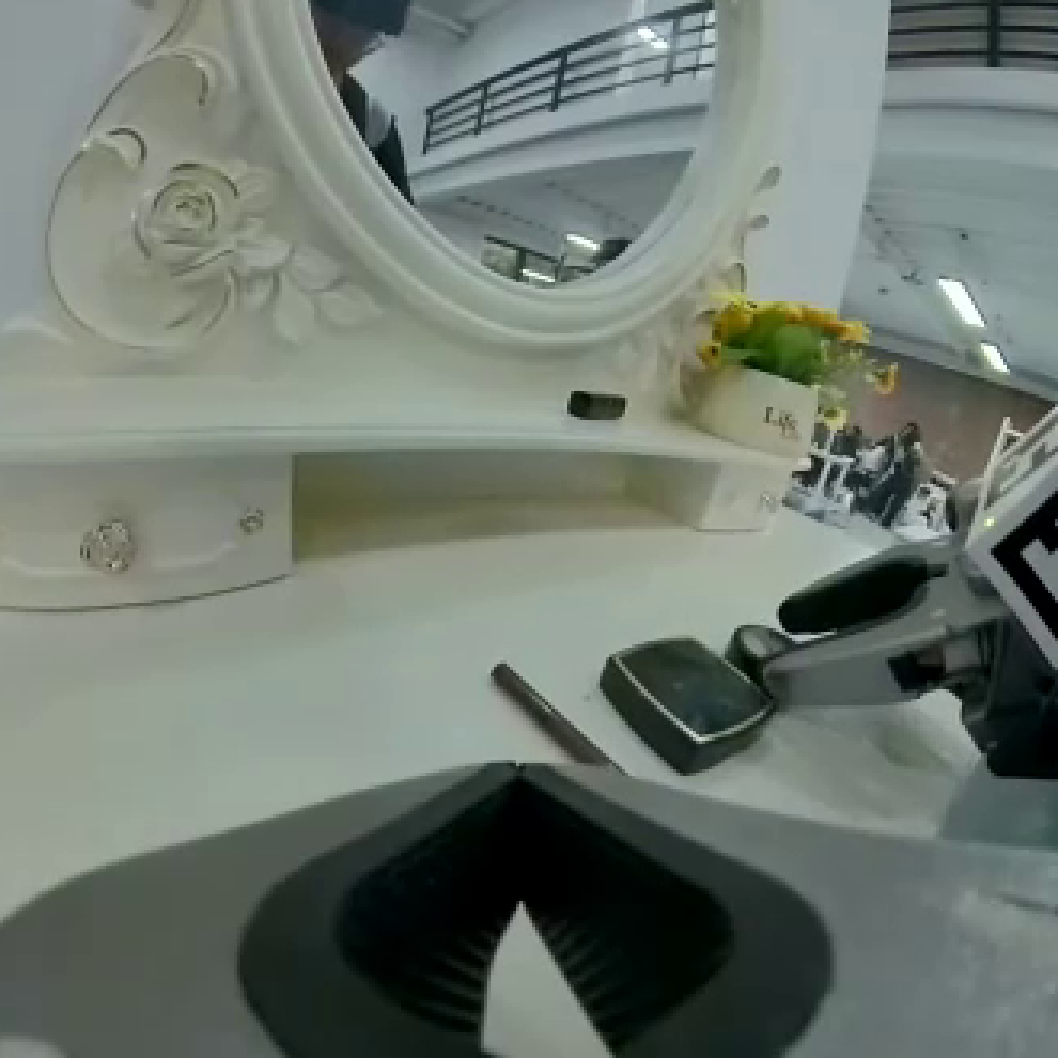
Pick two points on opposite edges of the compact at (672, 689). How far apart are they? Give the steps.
Actual size ≈ 6.9 cm
Opposite edges: (624, 648), (741, 749)
Apparent size = √((741 − 624)² + (749 − 648)²) = 155 px
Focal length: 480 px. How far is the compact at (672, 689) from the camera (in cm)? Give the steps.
Depth = focal length × actual size / apparent size = 480 × 6.9 / 155 = 21.4 cm
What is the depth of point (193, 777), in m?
0.136
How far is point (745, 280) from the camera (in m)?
0.496
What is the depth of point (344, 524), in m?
0.330
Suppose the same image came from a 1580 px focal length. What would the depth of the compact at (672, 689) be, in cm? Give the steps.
Depth = focal length × actual size / apparent size = 1580 × 6.9 / 155 = 70.3 cm
